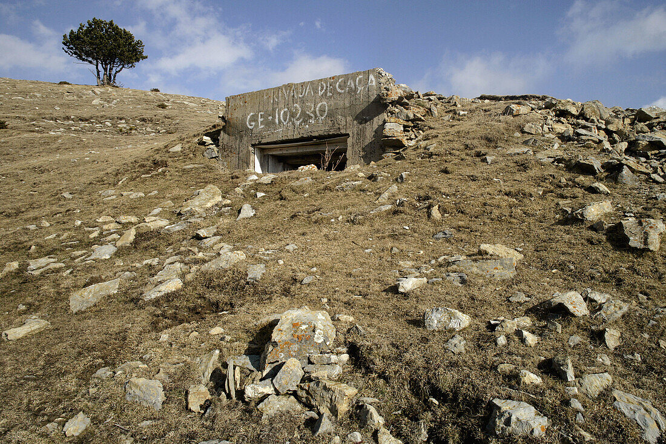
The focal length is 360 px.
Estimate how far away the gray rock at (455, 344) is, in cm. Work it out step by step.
Opposite edges: (448, 340), (464, 351)
Physical span ~ 15.9 cm
Apparent span = sqrt((464 - 448)**2 + (351 - 340)**2) = 19 px
Depth = focal length * physical span / apparent span = 360 * 15.9 / 19 = 301.3 cm
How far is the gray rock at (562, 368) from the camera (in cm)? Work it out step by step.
Opposite edges: (565, 356), (565, 381)
Physical span ~ 17.4 cm
Apparent span = 381 - 356 = 25 px
Depth = focal length * physical span / apparent span = 360 * 17.4 / 25 = 250.6 cm
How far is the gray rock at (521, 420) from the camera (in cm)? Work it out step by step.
Opposite edges: (490, 416), (548, 422)
Physical span ~ 34.3 cm
Apparent span = sqrt((548 - 490)**2 + (422 - 416)**2) = 58 px
Depth = focal length * physical span / apparent span = 360 * 34.3 / 58 = 212.9 cm
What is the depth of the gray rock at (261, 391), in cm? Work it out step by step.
Opposite edges: (244, 396), (273, 386)
Physical span ~ 22.7 cm
Apparent span = sqrt((273 - 244)**2 + (396 - 386)**2) = 31 px
Depth = focal length * physical span / apparent span = 360 * 22.7 / 31 = 263.6 cm
